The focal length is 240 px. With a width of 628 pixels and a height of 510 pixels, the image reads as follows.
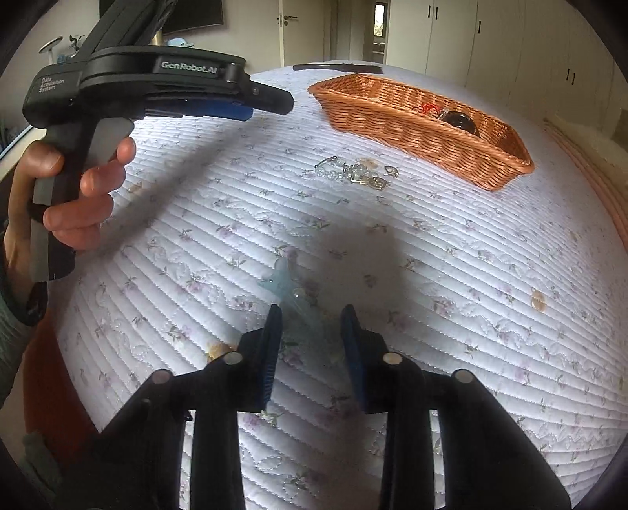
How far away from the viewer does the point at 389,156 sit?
0.848ft

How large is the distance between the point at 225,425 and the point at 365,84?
466mm

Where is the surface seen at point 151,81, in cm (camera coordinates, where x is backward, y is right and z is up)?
(-7.5, -8.0, 8.6)

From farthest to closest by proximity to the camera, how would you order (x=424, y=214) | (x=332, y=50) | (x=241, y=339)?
(x=332, y=50), (x=424, y=214), (x=241, y=339)

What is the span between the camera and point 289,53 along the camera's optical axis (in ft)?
5.830

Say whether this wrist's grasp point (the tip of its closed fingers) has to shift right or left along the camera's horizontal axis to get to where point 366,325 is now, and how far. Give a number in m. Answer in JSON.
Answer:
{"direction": "right", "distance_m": 0.029}

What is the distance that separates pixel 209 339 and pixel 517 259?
0.251m

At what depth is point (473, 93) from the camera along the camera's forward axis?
0.846m

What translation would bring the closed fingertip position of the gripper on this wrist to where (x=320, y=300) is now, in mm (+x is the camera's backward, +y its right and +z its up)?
(-10, 3, 10)

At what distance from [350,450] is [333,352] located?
5.4 centimetres

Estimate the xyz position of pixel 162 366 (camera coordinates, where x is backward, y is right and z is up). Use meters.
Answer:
(-0.108, -0.086, -0.063)

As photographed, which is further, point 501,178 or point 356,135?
point 356,135

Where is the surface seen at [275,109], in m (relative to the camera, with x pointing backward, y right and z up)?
(-0.144, -0.026, 0.101)

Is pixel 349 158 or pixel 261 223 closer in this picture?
pixel 261 223

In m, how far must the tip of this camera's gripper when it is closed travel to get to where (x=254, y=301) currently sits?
0.038

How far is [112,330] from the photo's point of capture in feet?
0.382

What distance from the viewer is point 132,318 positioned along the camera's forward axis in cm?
12.4

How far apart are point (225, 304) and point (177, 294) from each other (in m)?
0.036

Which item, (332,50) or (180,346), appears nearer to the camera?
(180,346)

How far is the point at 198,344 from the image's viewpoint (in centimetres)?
11.9

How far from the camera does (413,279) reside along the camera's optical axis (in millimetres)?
149

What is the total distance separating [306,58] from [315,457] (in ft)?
9.797

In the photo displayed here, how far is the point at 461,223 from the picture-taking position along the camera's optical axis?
18.8cm

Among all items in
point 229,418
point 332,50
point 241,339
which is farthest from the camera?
point 332,50

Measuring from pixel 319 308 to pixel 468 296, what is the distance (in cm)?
10.3

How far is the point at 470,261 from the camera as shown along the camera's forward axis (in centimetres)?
16.0

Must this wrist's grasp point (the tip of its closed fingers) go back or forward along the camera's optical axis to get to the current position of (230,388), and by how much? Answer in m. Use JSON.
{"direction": "back", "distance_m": 0.063}
